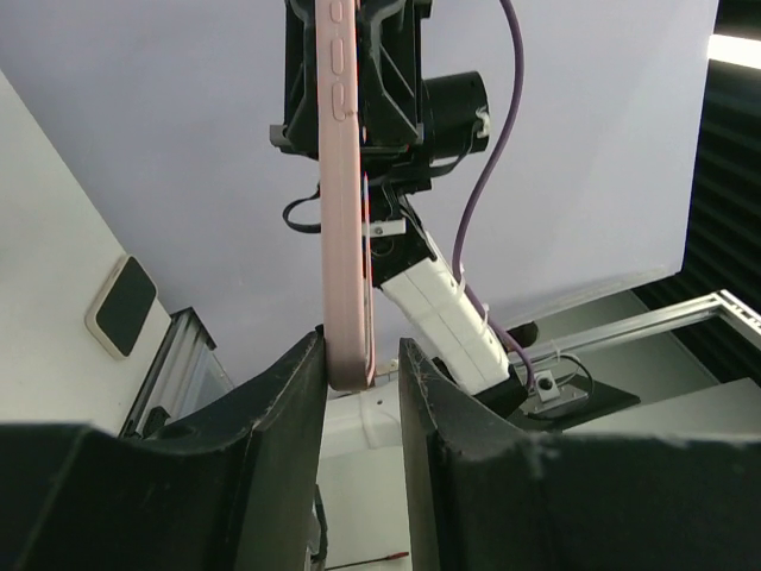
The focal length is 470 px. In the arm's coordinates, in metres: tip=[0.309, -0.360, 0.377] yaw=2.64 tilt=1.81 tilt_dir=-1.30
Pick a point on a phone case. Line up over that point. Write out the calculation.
Phone case: pixel (341, 238)
Where the gripper would land: left of the image
Error right in the image ≈ -0.032 m (measured in the arm's xy plane; from this camera angle, the point appears right of the landing spot)
Error up in the image ≈ -0.012 m
Image right, in the arm's axes = (cos(yaw), sin(yaw)) = (cos(2.64), sin(2.64)) = (-0.877, 0.481)
Image up, in the arm's axes = (-sin(yaw), cos(yaw)) = (-0.481, -0.877)
Move = error right × image right + error up × image up = -0.032 × (-0.877, 0.481) + (-0.012) × (-0.481, -0.877) = (0.034, -0.005) m
Goal = tip + move = (0.309, -0.360) + (0.034, -0.005) = (0.343, -0.365) m
Distance to move = √(0.034² + (-0.005)²) = 0.034 m
Lined up before moving (within 0.02 m)? 0.034 ≥ 0.02, so no
